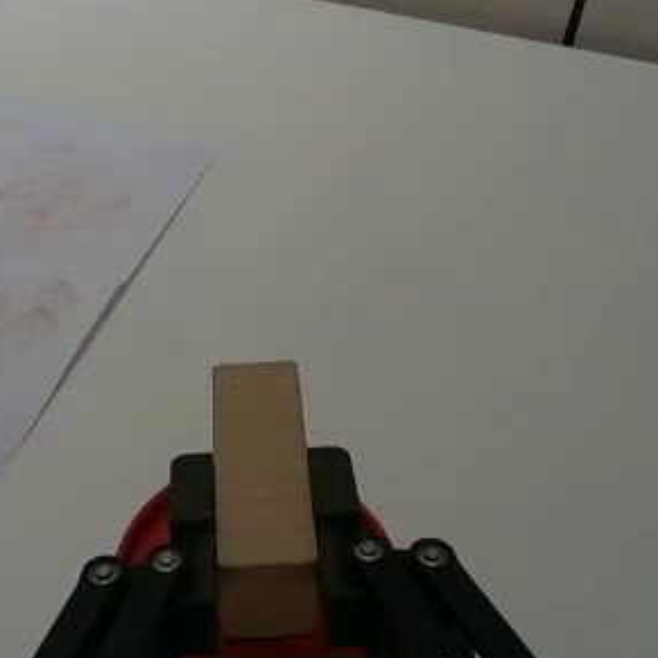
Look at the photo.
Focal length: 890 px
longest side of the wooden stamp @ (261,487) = 5 centimeters.
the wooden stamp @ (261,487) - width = 2 centimeters.
